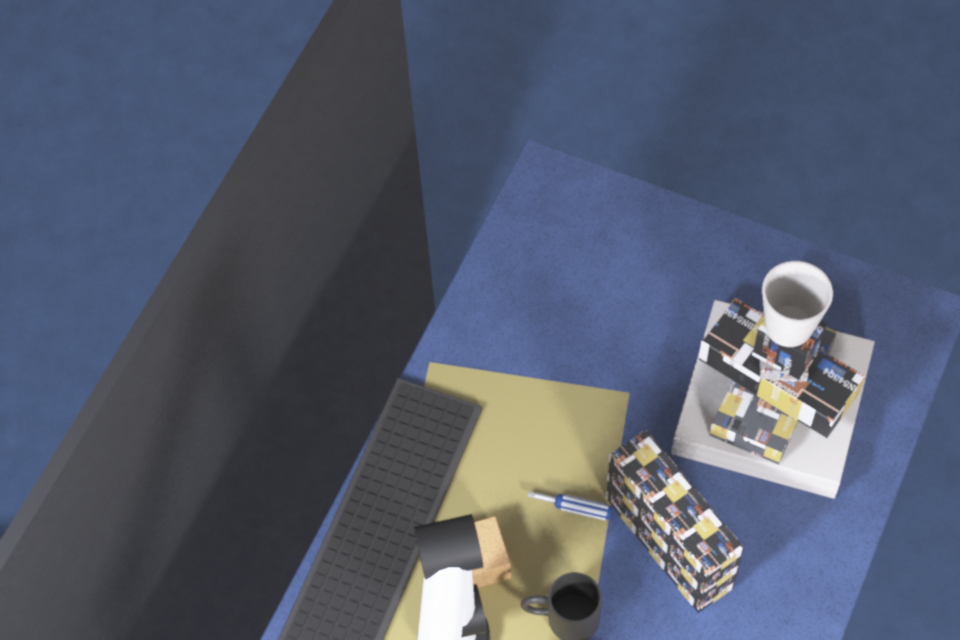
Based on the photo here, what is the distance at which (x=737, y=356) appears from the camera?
96.53 inches

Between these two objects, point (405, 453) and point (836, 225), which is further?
point (836, 225)

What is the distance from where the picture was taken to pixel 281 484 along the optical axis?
9.765 feet

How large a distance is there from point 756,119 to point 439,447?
1511mm

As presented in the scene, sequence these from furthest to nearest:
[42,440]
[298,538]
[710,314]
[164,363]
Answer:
[42,440]
[298,538]
[710,314]
[164,363]

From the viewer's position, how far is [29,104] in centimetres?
386.0

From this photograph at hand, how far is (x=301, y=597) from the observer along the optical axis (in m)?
2.449

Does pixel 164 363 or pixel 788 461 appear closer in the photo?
pixel 164 363

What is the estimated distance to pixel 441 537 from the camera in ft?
6.759

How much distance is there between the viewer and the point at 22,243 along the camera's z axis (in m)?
3.697

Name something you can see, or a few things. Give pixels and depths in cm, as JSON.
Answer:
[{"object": "box", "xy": [791, 397], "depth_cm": 242.3}, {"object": "keyboard", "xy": [383, 517], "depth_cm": 250.0}]

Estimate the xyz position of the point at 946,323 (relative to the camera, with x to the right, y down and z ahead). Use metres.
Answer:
(0.672, 0.005, 2.631)

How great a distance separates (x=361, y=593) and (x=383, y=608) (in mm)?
37

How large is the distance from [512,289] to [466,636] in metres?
0.573

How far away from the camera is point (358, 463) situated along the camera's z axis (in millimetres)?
2541

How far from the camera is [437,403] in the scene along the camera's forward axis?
2.576 metres

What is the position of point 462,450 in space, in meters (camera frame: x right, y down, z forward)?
(-0.024, 0.182, 2.545)

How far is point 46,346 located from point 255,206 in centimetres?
130.3
